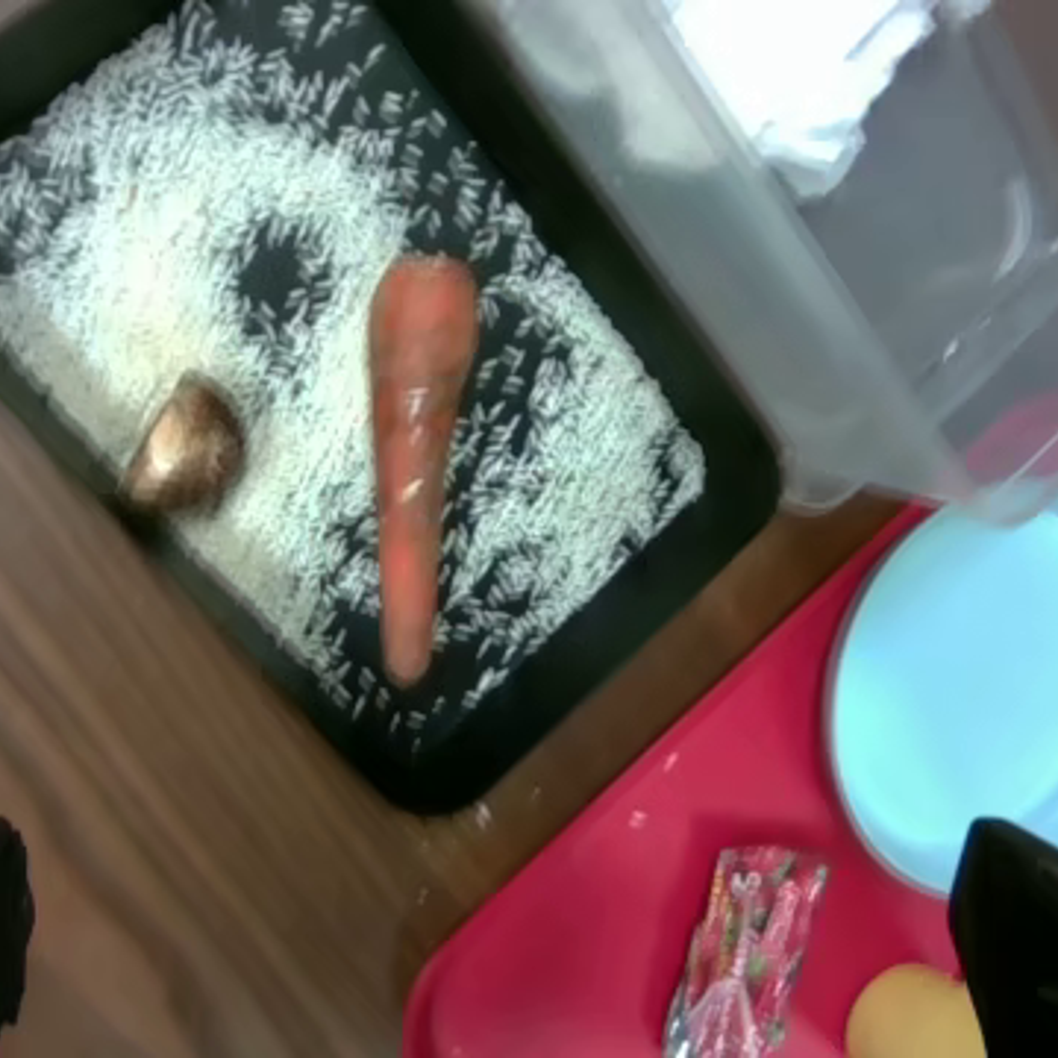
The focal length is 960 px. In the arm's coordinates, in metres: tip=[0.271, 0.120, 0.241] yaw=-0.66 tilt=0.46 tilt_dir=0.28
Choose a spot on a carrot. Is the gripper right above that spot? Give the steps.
Carrot: at (421, 333)
Going straight down, the gripper lands at: (295, 563)
Gap right in the picture ≈ 0.038 m
Gap up in the picture ≈ 0.077 m
Picture right, in the arm's axes = (cos(yaw), sin(yaw)) = (cos(-0.66), sin(-0.66)) = (0.790, -0.613)
Picture up, in the arm's axes = (-sin(yaw), cos(yaw)) = (0.613, 0.790)
Move = gap right × picture right + gap up × picture up = 0.038 × (0.790, -0.613) + 0.077 × (0.613, 0.790) = (0.077, 0.038) m
Target = tip + move = (0.271, 0.120) + (0.077, 0.038) = (0.348, 0.158) m
Length of the move = √(0.077² + 0.038²) = 0.086 m
Lined up (within 0.02 m)? 0.086 ≥ 0.02, so no
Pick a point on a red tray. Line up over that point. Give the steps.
Red tray: at (545, 985)
Going straight down, the gripper lands at: (295, 563)
Gap right in the picture ≈ 0.098 m
Gap up in the picture ≈ -0.175 m
Picture right, in the arm's axes = (cos(yaw), sin(yaw)) = (cos(-0.66), sin(-0.66)) = (0.790, -0.613)
Picture up, in the arm's axes = (-sin(yaw), cos(yaw)) = (0.613, 0.790)
Move = gap right × picture right + gap up × picture up = 0.098 × (0.790, -0.613) + (-0.175) × (0.613, 0.790) = (-0.030, -0.198) m
Target = tip + move = (0.271, 0.120) + (-0.030, -0.198) = (0.241, -0.078) m
Length of the move = √((-0.030)² + (-0.198)²) = 0.200 m
Lined up before the move (within 0.02 m)? 0.200 ≥ 0.02, so no
